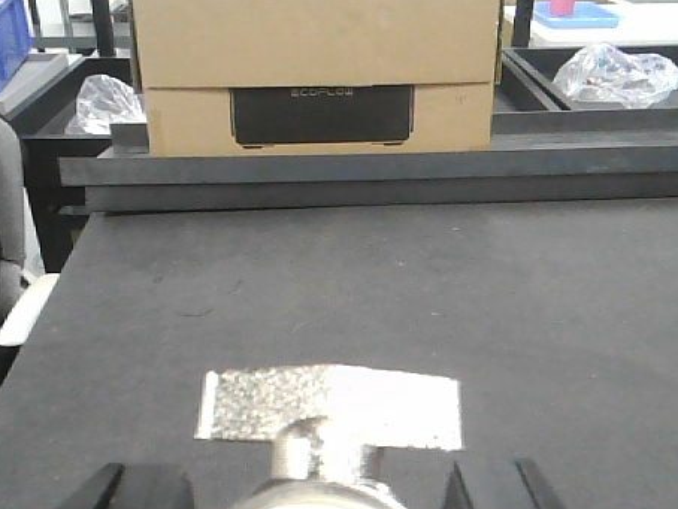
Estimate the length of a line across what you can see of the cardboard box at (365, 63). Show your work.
True size: about 44.1 cm
Opposite edges: (139, 68), (496, 61)
Size in pixels = sqrt((496 - 139)^2 + (68 - 61)^2) = 357 px
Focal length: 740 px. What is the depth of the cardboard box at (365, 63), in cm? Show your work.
Distance from the camera = focal length * true size / size in pixels = 740 * 44.1 / 357 = 91.4 cm
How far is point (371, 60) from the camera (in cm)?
90.8
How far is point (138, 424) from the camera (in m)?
0.636
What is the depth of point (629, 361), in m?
0.710
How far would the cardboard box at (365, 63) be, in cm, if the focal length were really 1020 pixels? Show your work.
Distance from the camera = focal length * true size / size in pixels = 1020 * 44.1 / 357 = 126.0 cm
